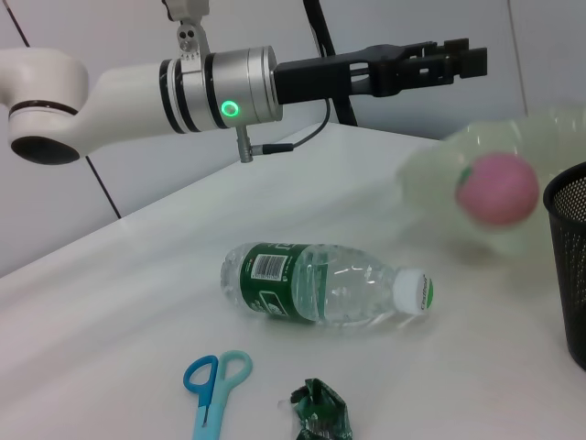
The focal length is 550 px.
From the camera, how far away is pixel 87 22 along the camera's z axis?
2.427 ft

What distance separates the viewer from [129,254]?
2.273 ft

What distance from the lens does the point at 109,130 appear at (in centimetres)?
43.3

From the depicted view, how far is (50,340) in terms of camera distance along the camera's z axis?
560mm

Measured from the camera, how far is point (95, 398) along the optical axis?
45.1 centimetres

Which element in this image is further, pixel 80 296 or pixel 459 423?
pixel 80 296

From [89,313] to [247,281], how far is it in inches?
9.20

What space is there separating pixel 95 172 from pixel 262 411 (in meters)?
0.541

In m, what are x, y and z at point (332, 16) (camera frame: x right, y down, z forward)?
(0.051, -0.308, 0.840)

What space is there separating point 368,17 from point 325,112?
208 mm

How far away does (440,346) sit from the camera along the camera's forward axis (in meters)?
0.377

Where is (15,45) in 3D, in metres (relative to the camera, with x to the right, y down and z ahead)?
(-0.360, -0.222, 0.709)

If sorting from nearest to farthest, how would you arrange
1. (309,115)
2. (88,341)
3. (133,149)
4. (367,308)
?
(367,308)
(88,341)
(133,149)
(309,115)

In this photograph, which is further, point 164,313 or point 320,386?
point 164,313

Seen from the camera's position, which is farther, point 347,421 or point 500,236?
point 500,236

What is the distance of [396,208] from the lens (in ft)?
1.881

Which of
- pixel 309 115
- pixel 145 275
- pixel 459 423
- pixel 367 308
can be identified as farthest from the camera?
pixel 309 115

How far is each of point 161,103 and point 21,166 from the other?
1.429 feet

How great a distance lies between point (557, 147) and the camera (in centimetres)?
50.8

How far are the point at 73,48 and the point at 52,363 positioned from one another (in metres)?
0.429

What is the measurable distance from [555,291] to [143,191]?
0.621m

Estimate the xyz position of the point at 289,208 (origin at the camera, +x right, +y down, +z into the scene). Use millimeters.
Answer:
(-11, -15, 660)

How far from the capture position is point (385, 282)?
392 mm
